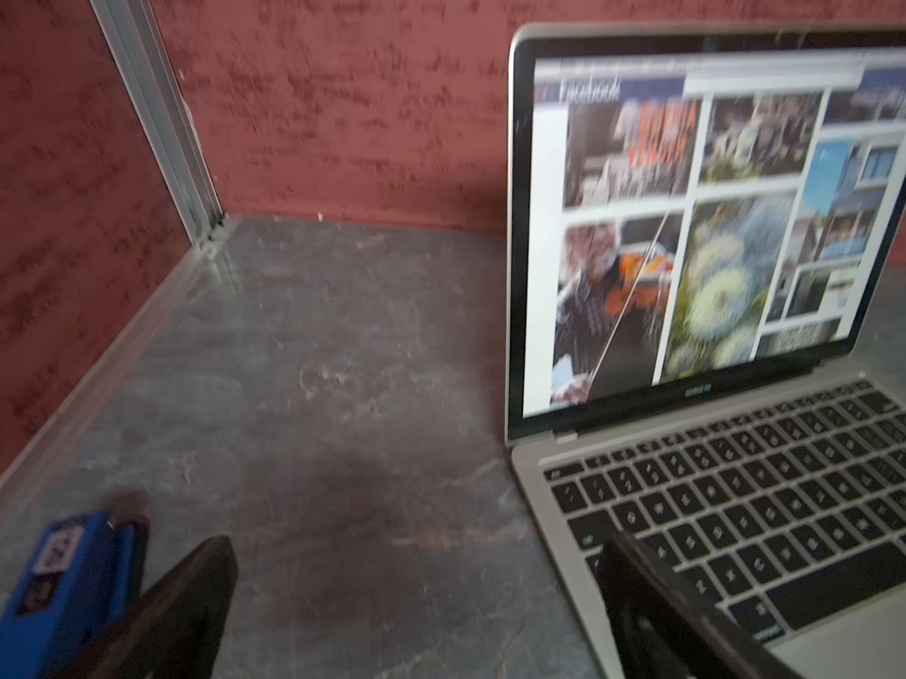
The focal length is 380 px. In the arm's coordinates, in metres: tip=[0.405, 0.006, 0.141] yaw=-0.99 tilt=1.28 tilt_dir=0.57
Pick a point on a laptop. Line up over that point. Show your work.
Laptop: pixel (713, 159)
Going straight down, the gripper lands at: (408, 651)
Gap right in the image ≈ 0.165 m
Gap up in the image ≈ 0.182 m
Image right, in the arm's axes = (cos(yaw), sin(yaw)) = (cos(-0.99), sin(-0.99)) = (0.549, -0.836)
Image up, in the arm's axes = (-sin(yaw), cos(yaw)) = (0.836, 0.549)
Move = gap right × image right + gap up × image up = 0.165 × (0.549, -0.836) + 0.182 × (0.836, 0.549) = (0.243, -0.038) m
New position = tip + move = (0.405, 0.006) + (0.243, -0.038) = (0.648, -0.032) m
Distance to move = √(0.243² + (-0.038)²) = 0.246 m
Already lined up (within 0.02 m)? 0.246 ≥ 0.02, so no
